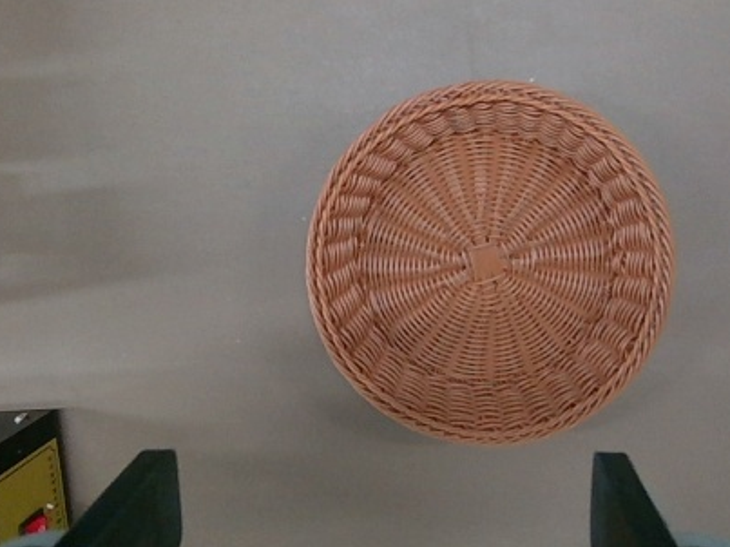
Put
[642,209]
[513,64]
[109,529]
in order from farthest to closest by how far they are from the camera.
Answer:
[513,64] > [642,209] > [109,529]

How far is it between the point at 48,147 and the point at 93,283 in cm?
12.5

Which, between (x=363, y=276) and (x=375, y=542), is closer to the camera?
(x=363, y=276)

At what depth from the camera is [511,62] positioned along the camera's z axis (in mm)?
580

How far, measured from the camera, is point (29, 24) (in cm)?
62.8

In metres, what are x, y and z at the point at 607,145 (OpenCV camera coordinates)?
(0.190, -0.100, 0.530)

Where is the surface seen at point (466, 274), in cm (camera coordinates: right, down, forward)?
(8.8, 0.0, 60.1)

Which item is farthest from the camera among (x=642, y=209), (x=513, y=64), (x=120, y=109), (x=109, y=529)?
(x=120, y=109)

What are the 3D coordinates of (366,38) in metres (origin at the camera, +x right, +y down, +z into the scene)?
(0.002, -0.200, 0.592)

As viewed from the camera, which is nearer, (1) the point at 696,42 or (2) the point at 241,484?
(1) the point at 696,42

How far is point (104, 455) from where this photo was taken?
0.680m

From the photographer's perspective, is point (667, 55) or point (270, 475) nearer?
point (667, 55)

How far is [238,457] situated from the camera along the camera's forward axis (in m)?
0.665

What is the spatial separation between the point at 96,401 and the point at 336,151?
1.036 feet

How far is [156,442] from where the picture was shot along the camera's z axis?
2.206ft

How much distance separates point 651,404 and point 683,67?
29.6 cm

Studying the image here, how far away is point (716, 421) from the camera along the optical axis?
1.980 feet

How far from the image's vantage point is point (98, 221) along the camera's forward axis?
2.123 ft

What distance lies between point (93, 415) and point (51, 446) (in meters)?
0.040

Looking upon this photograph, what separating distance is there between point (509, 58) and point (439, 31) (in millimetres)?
64

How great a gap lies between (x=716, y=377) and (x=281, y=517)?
414 mm

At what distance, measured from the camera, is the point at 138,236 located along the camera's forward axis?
0.644 meters

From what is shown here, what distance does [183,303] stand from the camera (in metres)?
0.649
